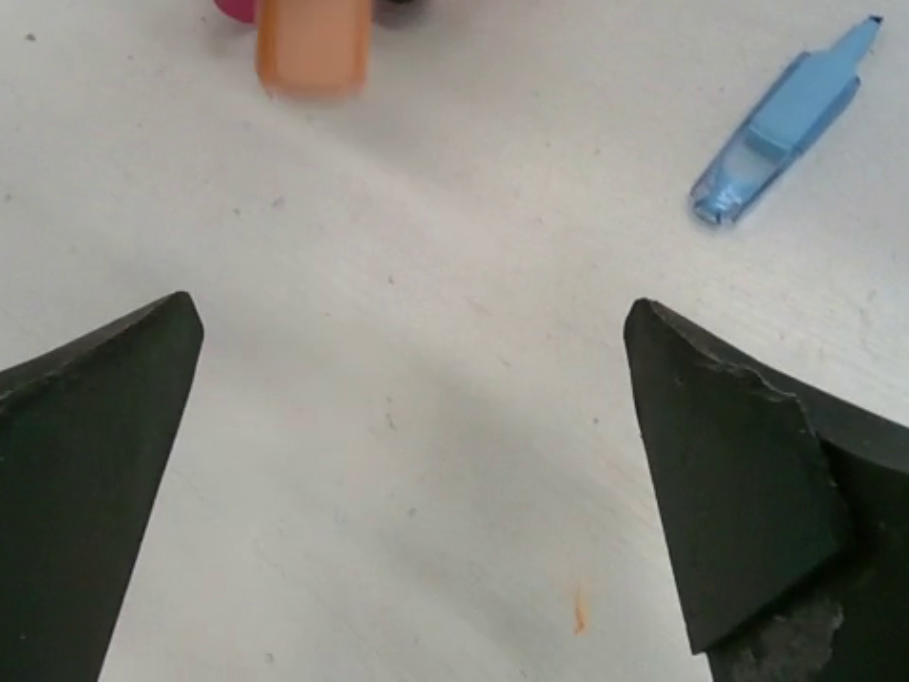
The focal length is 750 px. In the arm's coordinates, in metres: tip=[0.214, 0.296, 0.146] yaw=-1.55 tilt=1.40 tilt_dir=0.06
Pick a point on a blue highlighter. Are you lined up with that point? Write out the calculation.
Blue highlighter: at (814, 90)
Where the gripper would land if lowered vertically: (500, 462)
Offset right in the picture ≈ 0.130 m
Offset up in the picture ≈ 0.133 m
Picture right, in the arm's axes = (cos(yaw), sin(yaw)) = (cos(-1.55), sin(-1.55)) = (0.021, -1.000)
Picture up, in the arm's axes = (-sin(yaw), cos(yaw)) = (1.000, 0.021)
Move = offset right × picture right + offset up × picture up = 0.130 × (0.021, -1.000) + 0.133 × (1.000, 0.021) = (0.136, -0.127) m
Target = tip + move = (0.214, 0.296) + (0.136, -0.127) = (0.350, 0.169) m
Distance to move = √(0.136² + (-0.127)²) = 0.186 m
Lined up (within 0.02 m)? 0.186 ≥ 0.02, so no
